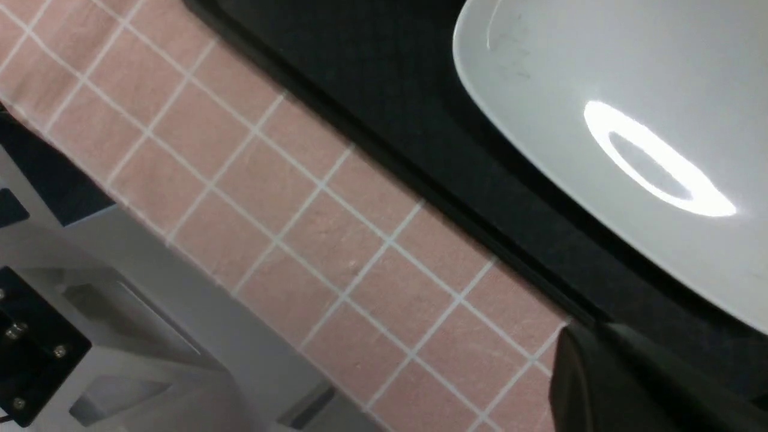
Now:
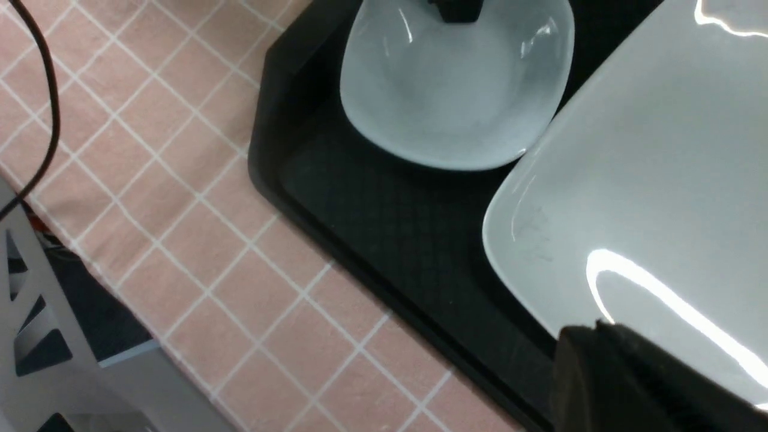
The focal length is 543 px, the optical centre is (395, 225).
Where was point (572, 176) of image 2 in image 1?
out of view
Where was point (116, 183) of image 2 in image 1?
[26, 11]
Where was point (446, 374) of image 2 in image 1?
[415, 207]
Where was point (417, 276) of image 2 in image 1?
[380, 104]
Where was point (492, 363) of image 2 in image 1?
[463, 193]
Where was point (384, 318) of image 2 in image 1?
[346, 152]
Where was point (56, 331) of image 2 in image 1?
[7, 190]
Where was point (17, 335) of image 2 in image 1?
out of view
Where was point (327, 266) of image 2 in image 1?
[280, 98]
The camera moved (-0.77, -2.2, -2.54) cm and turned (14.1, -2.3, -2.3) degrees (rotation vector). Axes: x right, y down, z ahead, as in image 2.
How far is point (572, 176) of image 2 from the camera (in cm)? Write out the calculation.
Same point in image 1: out of view, so can't triangulate
Estimated depth ≈ 31.3 cm
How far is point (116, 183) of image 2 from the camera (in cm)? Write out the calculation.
Same point in image 1: (26, 11)
Lens distortion: small
Without the rotation = (26, 11) rotated by (-14.1, 2.3, 2.3) degrees = (85, 145)
Parallax in y = 145 - 183 = -38 px
Pixels from centre = 145 - 225 = -80 px
Depth = (focal length × move down - pixels from centre × move ahead) / parallax = (543 × (-2.2) - (-80) × (-2.54)) / (-38) = (-1194.6 - 203.2) / (-38) = -1397.8 / (-38) = 36.8 cm
